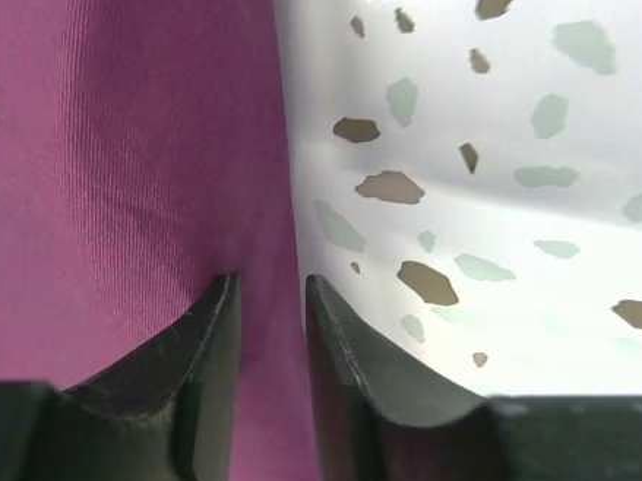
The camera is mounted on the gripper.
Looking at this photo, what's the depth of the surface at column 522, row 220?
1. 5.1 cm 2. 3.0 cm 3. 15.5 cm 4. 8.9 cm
3
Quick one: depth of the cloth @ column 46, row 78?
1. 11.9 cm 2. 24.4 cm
1
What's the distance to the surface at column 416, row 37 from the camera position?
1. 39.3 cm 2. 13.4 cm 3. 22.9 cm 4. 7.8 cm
2
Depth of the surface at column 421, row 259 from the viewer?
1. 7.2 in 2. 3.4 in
1
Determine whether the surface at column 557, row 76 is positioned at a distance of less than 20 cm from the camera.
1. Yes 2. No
1
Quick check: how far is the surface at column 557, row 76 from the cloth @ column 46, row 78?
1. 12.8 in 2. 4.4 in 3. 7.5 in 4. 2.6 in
2
